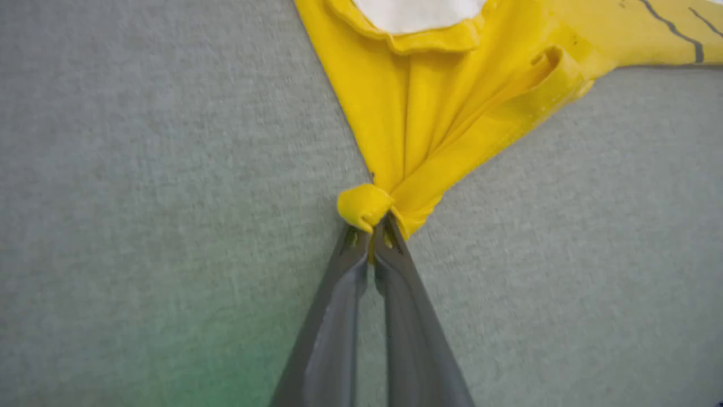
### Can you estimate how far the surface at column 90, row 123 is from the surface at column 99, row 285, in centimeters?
5.5 centimeters

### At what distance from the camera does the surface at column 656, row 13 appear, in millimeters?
139 millimeters

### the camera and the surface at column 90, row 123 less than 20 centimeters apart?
Yes

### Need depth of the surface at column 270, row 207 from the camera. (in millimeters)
96 millimeters

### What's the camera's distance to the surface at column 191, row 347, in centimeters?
8.6 centimeters

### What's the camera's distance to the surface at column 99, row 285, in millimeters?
84 millimeters

